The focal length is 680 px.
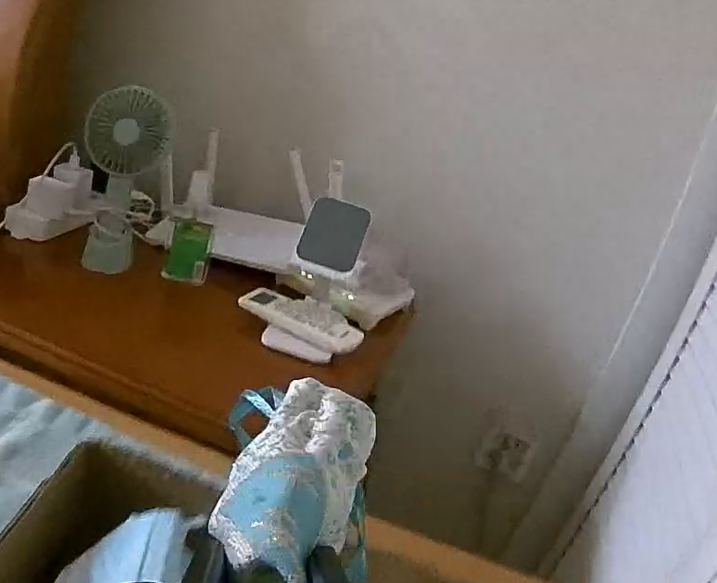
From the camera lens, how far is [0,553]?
24.2 centimetres

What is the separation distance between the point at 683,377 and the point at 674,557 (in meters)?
0.259

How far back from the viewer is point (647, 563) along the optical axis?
605 mm

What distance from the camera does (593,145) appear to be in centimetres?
82.0

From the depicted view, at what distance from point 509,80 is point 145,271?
0.500 metres

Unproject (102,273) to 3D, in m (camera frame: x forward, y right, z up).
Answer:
(0.750, -0.289, 0.025)

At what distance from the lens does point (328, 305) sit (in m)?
0.773

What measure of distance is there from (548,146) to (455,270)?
207 mm

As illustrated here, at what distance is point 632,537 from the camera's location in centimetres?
68.2

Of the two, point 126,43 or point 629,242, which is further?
point 126,43

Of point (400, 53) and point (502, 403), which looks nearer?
point (400, 53)

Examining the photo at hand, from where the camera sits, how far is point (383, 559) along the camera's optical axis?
0.308 meters

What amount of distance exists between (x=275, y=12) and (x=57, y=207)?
0.379 metres

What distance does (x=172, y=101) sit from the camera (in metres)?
0.935

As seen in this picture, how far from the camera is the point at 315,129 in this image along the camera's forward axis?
0.904 metres

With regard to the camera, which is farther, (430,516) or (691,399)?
(430,516)

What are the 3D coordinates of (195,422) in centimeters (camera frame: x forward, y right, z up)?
(57.5, -13.9, -11.1)
